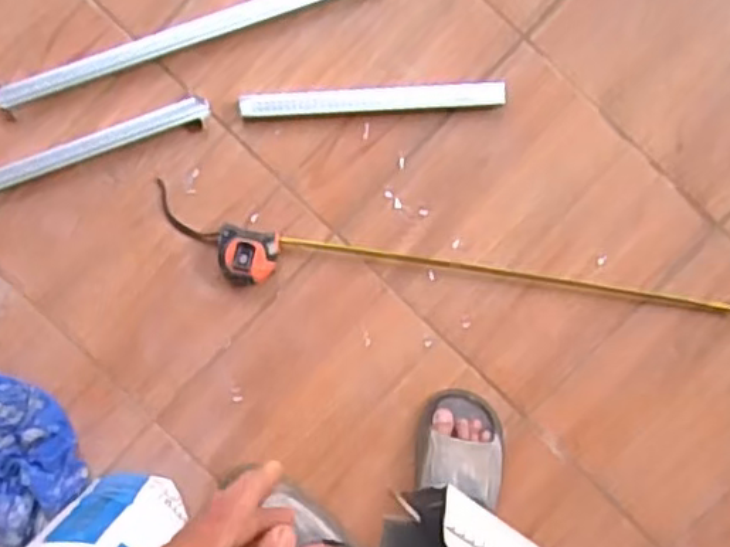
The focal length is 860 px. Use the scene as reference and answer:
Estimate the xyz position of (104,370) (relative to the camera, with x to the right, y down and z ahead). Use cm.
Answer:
(-40.1, 14.9, 130.3)

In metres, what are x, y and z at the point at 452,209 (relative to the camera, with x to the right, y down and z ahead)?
(0.130, -0.096, 1.281)

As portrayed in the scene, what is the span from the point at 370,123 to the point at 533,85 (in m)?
0.24

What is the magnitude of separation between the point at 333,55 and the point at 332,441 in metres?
0.58

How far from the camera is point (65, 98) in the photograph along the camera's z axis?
126.0 centimetres

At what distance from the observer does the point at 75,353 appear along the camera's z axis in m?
1.31

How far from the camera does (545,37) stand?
4.139 ft

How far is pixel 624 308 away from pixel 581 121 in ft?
0.93

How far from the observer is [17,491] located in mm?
1270

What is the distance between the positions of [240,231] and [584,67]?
55.2 cm

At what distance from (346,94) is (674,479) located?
29.92 inches

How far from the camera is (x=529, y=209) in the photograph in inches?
50.41

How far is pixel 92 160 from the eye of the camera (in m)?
1.27

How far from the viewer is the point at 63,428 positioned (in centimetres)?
129.8

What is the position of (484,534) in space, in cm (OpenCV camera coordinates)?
(4.1, 9.0, 29.3)

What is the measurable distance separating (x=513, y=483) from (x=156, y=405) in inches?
21.89

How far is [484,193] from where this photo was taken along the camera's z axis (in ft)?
4.20

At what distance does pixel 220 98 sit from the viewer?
1263 millimetres
